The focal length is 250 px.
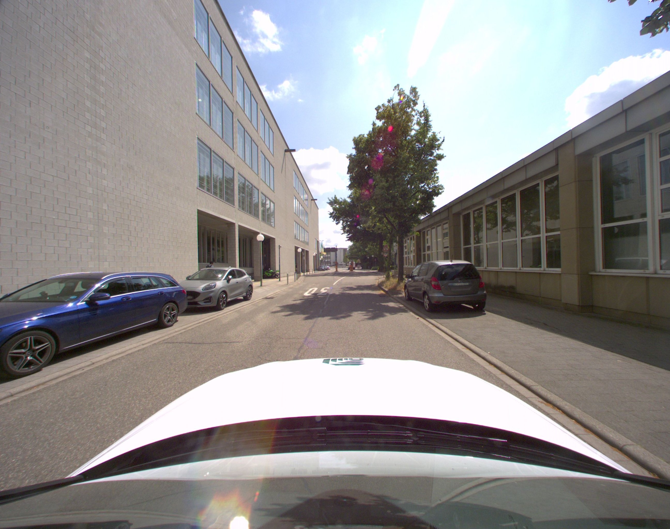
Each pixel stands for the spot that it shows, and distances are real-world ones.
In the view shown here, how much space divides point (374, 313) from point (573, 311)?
5.42 metres

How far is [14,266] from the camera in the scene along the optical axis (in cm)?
626

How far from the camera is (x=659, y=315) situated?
5282 millimetres

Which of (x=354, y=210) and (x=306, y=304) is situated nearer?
(x=306, y=304)

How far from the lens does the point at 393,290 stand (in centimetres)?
1342

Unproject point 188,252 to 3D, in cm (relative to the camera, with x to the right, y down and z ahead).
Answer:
(-800, -56, 1327)

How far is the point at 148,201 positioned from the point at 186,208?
2.56 metres

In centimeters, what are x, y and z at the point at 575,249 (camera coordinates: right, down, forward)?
(639, -37, 680)

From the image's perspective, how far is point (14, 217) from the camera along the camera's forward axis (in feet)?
20.7

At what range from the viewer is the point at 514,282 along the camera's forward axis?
985 centimetres

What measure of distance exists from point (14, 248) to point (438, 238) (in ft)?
63.6

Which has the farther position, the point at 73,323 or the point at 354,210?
the point at 354,210

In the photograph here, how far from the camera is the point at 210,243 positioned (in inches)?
831

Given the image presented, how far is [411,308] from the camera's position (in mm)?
8561

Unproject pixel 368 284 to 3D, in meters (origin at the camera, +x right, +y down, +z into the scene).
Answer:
(2.24, 1.63, 19.16)

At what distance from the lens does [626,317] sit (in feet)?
19.5

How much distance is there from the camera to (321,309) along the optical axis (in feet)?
28.0

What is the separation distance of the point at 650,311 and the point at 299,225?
43.5 meters

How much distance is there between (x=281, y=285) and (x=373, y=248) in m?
47.3

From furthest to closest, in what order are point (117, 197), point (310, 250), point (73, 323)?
1. point (310, 250)
2. point (117, 197)
3. point (73, 323)

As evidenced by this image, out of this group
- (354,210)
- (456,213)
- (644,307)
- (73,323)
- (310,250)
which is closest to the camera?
(73,323)

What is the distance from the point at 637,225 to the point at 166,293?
448 inches

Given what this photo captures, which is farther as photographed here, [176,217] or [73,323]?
[176,217]
